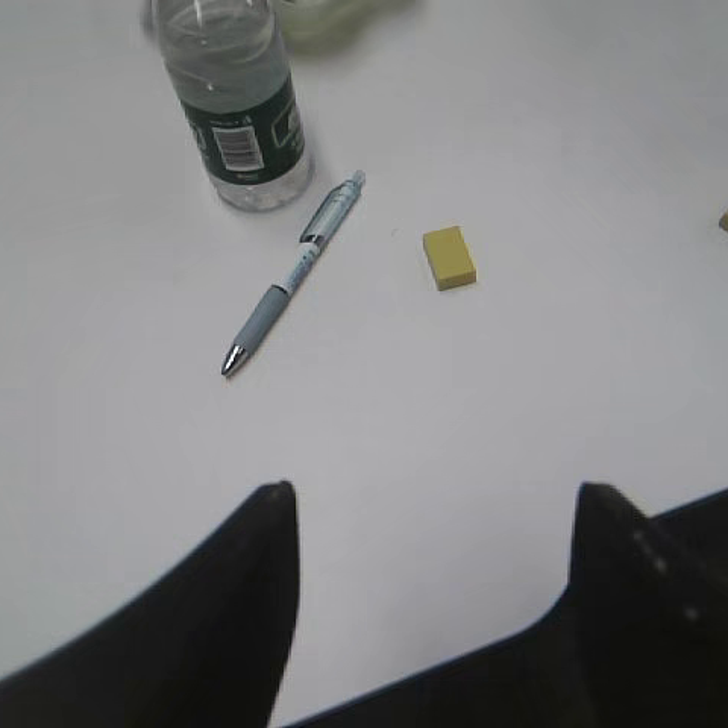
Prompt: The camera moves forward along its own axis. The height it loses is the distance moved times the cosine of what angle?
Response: 29 deg

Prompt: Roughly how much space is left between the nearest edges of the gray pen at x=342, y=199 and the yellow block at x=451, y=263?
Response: 5.1 centimetres

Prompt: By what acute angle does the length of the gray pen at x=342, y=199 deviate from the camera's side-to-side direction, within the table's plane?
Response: 65 deg

